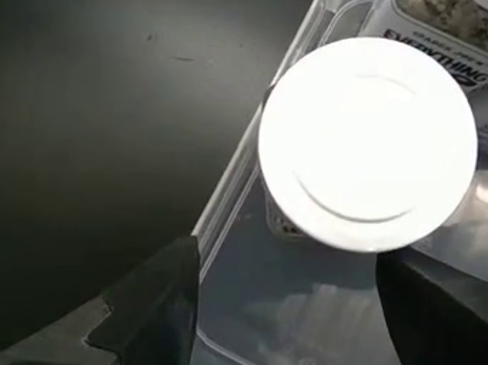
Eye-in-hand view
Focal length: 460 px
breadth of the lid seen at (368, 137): 44 mm
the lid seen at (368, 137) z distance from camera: 94 mm
